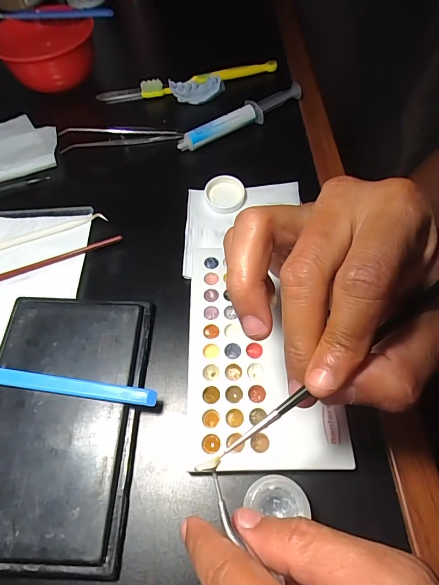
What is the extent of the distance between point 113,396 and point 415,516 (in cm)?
17.5

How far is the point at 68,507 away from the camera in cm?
19.0

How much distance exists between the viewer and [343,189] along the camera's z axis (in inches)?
6.36

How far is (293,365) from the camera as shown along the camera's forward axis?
151 millimetres

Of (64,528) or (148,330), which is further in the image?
(148,330)

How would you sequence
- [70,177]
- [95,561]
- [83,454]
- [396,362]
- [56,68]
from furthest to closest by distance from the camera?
1. [56,68]
2. [70,177]
3. [83,454]
4. [95,561]
5. [396,362]

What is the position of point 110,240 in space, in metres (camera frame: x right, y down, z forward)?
(-0.086, -0.041, 0.288)

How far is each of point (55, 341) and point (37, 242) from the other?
0.334ft

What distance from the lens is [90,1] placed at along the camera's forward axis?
527 mm

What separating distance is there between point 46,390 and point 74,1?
581 millimetres

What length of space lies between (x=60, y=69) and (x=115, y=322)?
0.312m

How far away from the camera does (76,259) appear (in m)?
0.285

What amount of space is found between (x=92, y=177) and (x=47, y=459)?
25.0 centimetres

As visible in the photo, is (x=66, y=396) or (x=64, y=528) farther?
(x=66, y=396)

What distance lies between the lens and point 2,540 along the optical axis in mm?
182

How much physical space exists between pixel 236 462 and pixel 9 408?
0.446 ft

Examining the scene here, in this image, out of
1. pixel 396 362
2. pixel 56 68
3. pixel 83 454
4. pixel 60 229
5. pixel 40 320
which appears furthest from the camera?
pixel 56 68

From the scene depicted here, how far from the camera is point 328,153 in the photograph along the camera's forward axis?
0.336 meters

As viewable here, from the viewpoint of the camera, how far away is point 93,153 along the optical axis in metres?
0.361

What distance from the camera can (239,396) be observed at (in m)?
0.219

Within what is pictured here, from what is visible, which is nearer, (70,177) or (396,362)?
(396,362)

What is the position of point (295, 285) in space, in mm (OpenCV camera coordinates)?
(30, -3, 146)

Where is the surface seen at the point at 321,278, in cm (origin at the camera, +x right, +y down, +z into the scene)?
(4.0, -0.5, 14.4)
